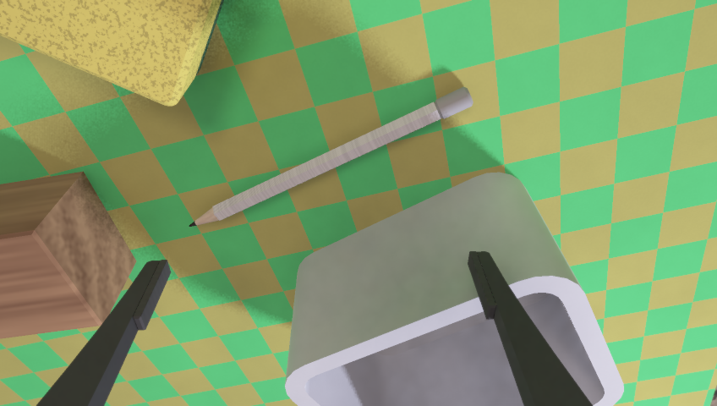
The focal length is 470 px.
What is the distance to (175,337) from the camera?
25.6cm

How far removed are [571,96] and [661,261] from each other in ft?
0.364

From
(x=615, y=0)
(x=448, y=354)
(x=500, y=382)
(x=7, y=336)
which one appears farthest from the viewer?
(x=448, y=354)

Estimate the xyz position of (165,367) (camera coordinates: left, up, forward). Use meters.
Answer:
(0.111, -0.095, 0.271)

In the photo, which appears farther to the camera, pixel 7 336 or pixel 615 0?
pixel 7 336

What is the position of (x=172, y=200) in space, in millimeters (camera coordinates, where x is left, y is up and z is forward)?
(80, 1, 203)

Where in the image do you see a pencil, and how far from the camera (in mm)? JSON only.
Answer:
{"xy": [341, 155], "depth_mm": 184}

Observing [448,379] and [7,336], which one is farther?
[448,379]

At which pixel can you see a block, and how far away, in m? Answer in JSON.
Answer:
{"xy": [57, 256], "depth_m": 0.171}

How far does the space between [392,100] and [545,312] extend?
0.447 ft

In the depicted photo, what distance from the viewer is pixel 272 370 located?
0.905 ft

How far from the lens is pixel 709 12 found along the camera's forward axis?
0.163 meters

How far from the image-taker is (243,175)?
0.197 meters

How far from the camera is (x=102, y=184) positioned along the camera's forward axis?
19.7cm

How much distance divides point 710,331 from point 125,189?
0.315 m

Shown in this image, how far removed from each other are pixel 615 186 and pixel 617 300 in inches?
3.04

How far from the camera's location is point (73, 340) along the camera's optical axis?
255 mm

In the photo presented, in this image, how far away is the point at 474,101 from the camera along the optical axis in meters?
0.180

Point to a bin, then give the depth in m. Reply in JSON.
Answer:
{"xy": [434, 290], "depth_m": 0.166}

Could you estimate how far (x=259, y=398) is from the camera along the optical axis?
293 mm
